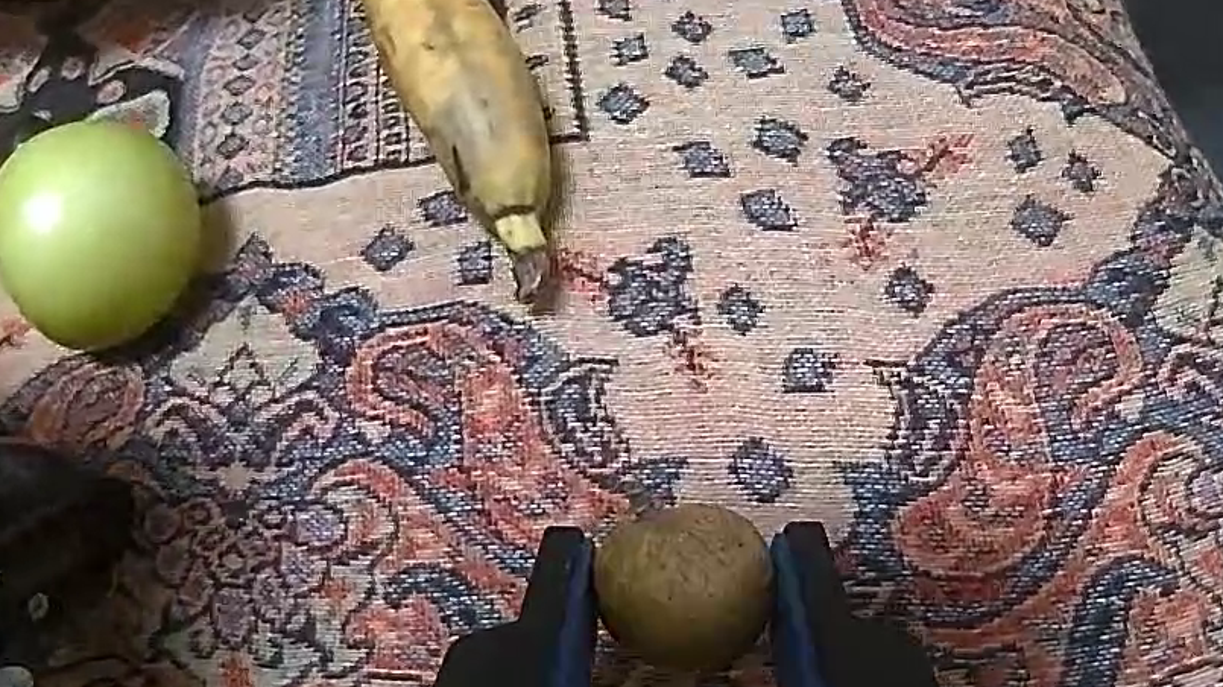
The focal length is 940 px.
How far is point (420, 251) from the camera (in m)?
0.184
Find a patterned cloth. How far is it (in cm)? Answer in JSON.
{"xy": [906, 265], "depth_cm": 17.3}
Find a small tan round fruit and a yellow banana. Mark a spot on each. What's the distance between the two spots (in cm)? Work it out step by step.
Small tan round fruit: at (685, 587), depth ~ 10.6 cm
Yellow banana: at (458, 72), depth ~ 16.8 cm
Gap across the image ~ 8.7 cm
Depth gap = 16.8 - 10.6 = 6.2 cm
Distance = sqrt(gap across the image**2 + depth gap**2) = sqrt(8.7**2 + 6.2**2) = 10.7 cm
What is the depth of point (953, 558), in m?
0.148
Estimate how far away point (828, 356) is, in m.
0.166
